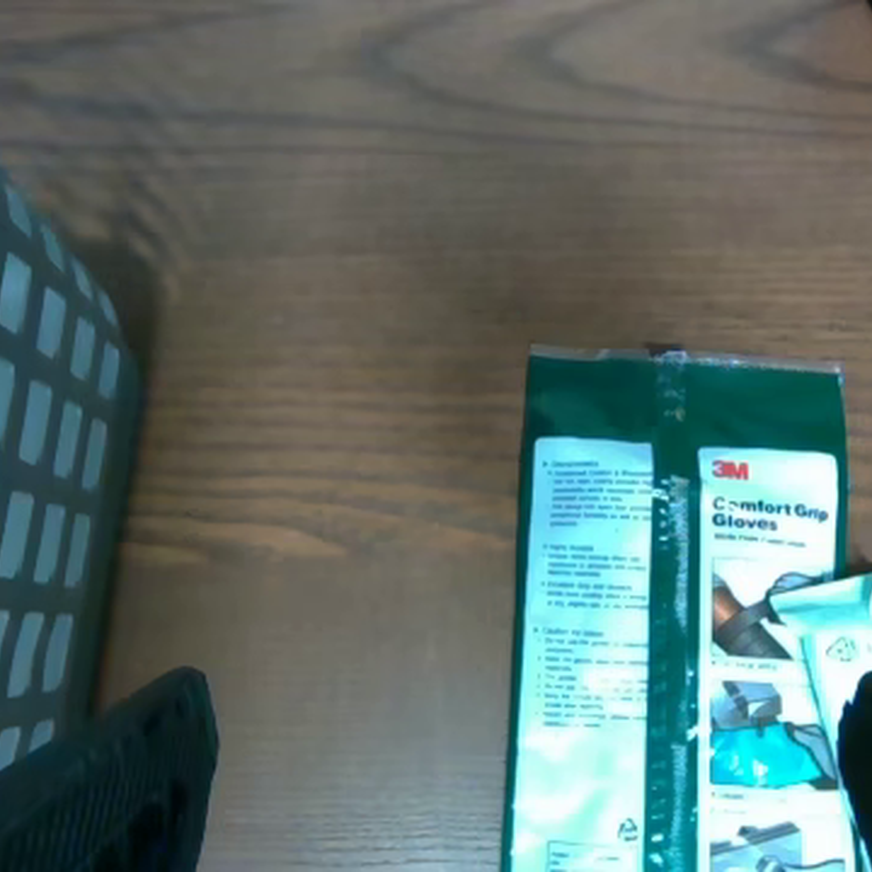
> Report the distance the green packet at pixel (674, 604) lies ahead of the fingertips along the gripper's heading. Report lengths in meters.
0.184 meters
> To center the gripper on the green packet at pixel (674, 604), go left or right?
right
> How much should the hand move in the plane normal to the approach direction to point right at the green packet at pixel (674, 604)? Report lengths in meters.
right: 0.062 meters / down: 0.128 meters
